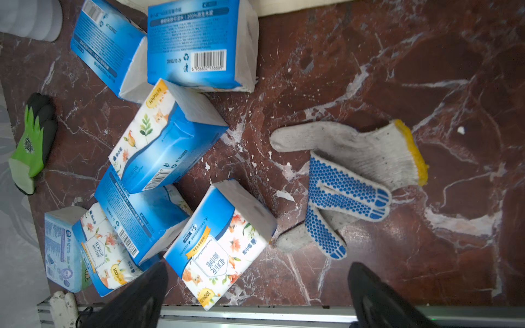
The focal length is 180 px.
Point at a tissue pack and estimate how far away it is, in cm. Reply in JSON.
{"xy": [203, 35], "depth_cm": 20.7}
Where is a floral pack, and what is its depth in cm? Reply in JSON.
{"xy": [177, 125], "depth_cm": 20.8}
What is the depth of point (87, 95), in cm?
39.2
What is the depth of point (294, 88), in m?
0.25
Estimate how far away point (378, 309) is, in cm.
7.3
